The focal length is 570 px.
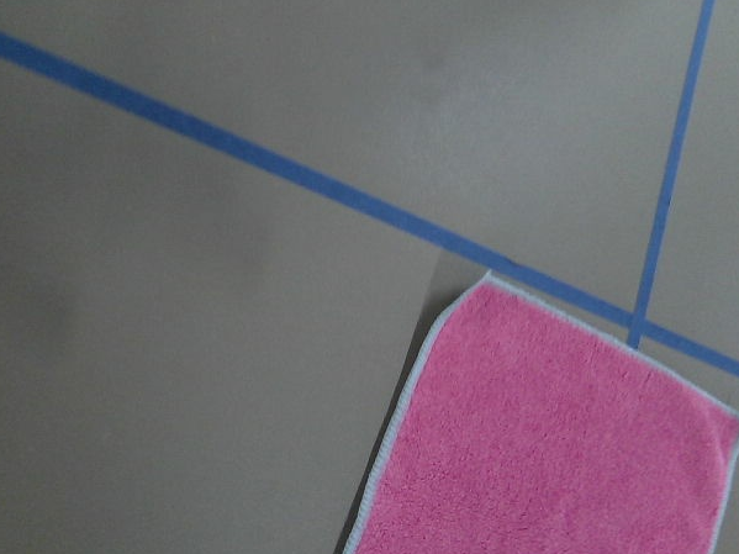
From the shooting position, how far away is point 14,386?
226mm

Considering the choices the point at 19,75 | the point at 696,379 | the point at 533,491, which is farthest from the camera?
the point at 696,379

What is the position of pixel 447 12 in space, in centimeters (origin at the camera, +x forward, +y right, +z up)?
(31.0, 4.2, 14.3)

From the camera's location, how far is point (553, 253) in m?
0.334

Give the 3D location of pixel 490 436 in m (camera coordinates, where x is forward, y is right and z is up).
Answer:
(0.311, 0.065, -0.086)

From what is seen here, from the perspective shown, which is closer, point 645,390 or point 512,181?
point 512,181

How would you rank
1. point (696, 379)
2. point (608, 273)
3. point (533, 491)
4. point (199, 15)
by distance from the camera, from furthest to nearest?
1. point (696, 379)
2. point (608, 273)
3. point (533, 491)
4. point (199, 15)

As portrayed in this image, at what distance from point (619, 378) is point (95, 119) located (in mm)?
315

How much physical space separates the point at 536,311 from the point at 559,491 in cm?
10.3

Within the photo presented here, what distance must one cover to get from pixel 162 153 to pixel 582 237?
0.784ft

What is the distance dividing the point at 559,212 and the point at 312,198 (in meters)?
0.151

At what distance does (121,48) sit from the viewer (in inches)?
9.62

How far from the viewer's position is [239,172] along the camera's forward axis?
26.4 cm

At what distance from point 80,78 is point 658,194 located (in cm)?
33.4

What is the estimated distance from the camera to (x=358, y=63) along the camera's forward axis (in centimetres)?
28.8

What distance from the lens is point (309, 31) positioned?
278 mm

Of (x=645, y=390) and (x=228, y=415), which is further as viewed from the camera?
(x=645, y=390)

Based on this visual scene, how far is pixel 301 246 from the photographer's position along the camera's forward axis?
27.5 cm

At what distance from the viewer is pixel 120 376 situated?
0.793 ft

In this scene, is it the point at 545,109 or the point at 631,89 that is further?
the point at 631,89

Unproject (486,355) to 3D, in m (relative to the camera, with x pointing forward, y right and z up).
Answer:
(0.312, 0.064, -0.043)

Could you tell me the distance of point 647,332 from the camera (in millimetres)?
361

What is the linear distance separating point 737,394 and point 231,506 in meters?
0.342
